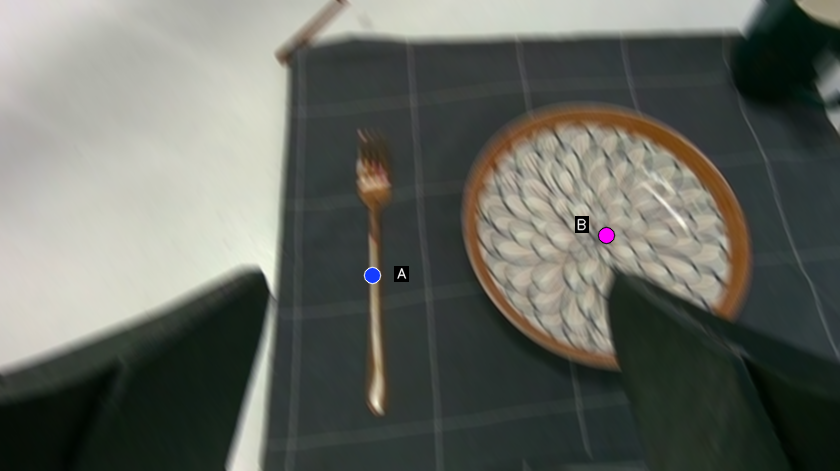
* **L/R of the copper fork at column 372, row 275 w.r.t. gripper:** Left
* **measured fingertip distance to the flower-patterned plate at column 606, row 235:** 12.2 inches
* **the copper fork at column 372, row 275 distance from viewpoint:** 16.4 inches
